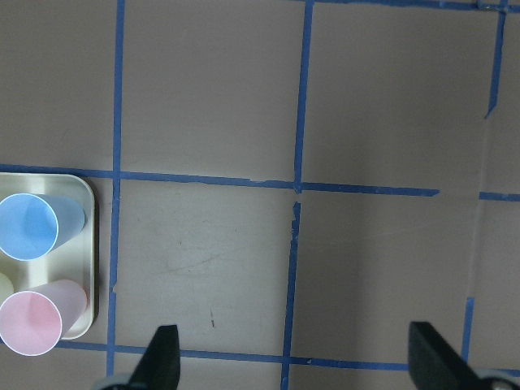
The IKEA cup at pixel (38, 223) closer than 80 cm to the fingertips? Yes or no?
Yes
